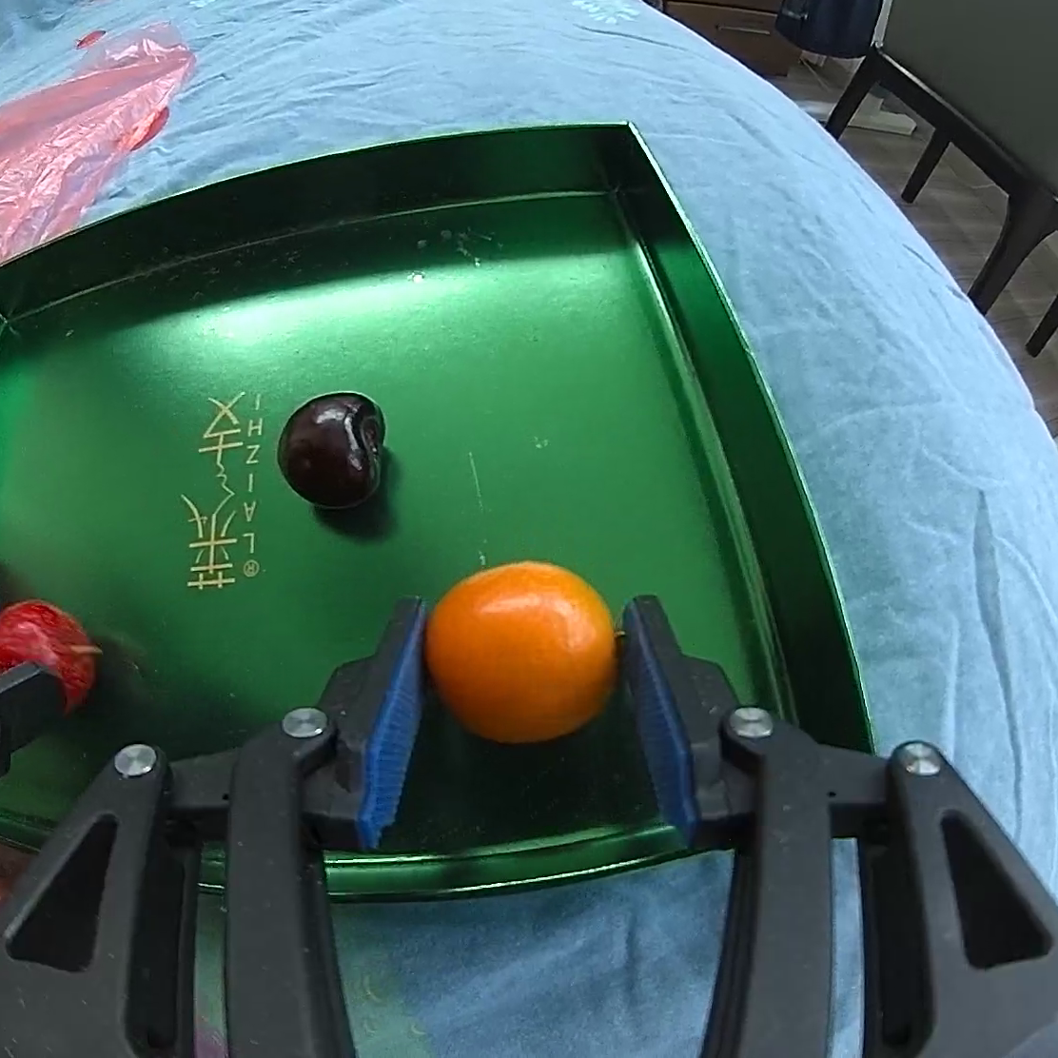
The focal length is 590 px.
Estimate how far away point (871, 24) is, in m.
0.972
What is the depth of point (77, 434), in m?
0.163
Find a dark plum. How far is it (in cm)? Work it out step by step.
Pixel: (332, 450)
Opposite edges: (331, 393), (331, 511)
Size in pixels = 511 − 393 = 118 px
Actual size ≈ 2.9 cm
Depth = focal length × actual size ÷ size in pixels = 590 × 2.9 ÷ 118 = 14.5 cm
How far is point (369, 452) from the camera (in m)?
0.138
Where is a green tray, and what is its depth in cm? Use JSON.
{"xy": [725, 317], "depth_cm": 14.6}
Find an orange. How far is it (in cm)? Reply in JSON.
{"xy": [522, 652], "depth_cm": 10.1}
